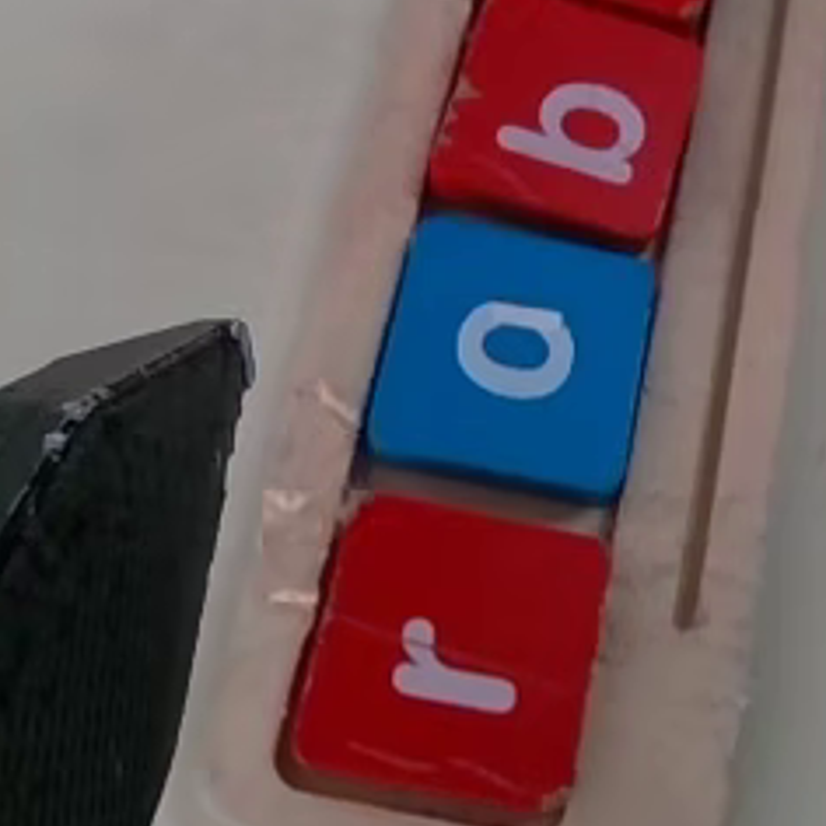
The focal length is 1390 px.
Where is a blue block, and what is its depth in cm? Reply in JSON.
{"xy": [509, 379], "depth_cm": 16.5}
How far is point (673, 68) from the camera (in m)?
0.184
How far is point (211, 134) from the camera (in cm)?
17.6
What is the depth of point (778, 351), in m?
0.174
